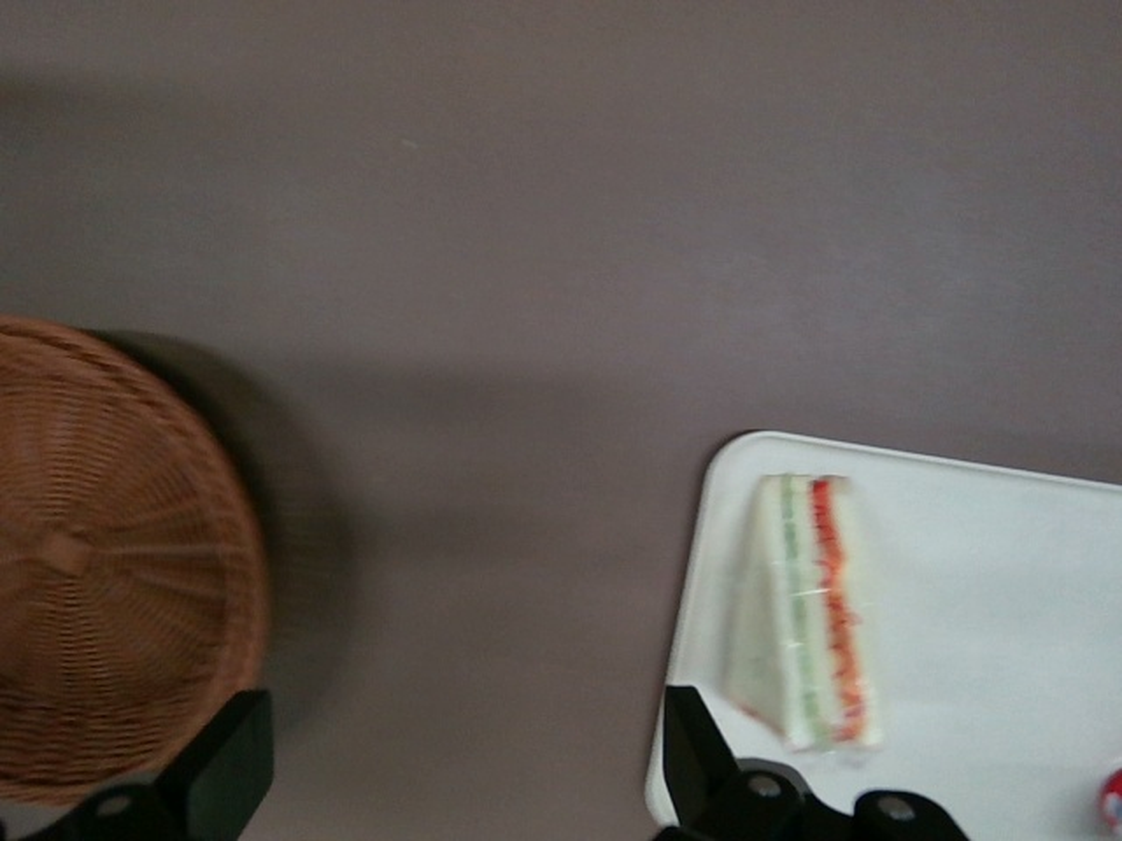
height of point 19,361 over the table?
Approximately 2.6 cm.
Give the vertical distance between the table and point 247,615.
Approximately 4.6 cm.
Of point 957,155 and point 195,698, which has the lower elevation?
Point 957,155.
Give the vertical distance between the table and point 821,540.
Approximately 1.6 cm.
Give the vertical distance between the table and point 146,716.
Approximately 2.4 cm.
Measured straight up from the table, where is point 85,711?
Approximately 1.9 cm.
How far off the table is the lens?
Approximately 40.2 cm.
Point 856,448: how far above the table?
Approximately 0.0 cm.
